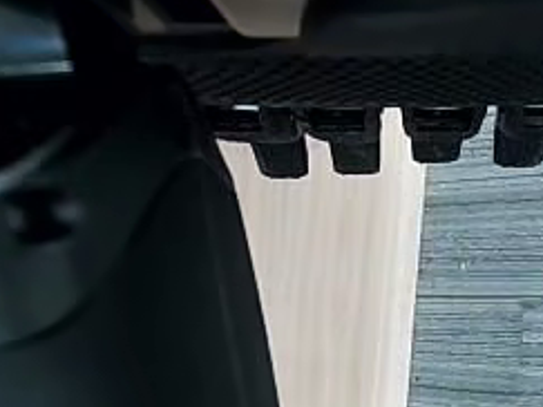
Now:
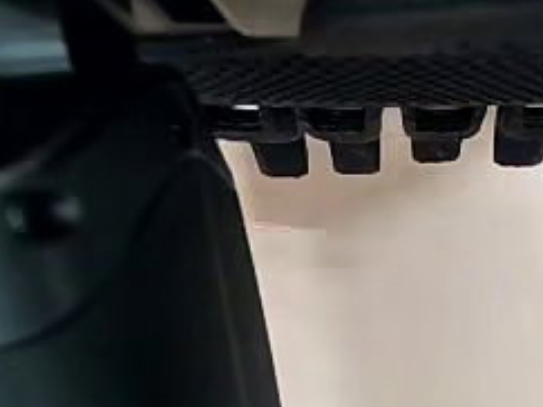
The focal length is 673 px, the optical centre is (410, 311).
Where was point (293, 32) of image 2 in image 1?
on the gripper
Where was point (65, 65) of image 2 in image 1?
on the gripper
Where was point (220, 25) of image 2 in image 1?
on the gripper
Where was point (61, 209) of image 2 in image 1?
on the gripper
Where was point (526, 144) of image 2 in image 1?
on the gripper
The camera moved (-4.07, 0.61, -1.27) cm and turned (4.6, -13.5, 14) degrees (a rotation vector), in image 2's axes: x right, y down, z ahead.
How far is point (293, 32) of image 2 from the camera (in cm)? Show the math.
Same point in image 1: it moves with the camera, so can't triangulate
Depth ≈ 6.1 cm
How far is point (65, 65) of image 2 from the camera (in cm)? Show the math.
Same point in image 1: it moves with the camera, so can't triangulate
Depth ≈ 4.8 cm
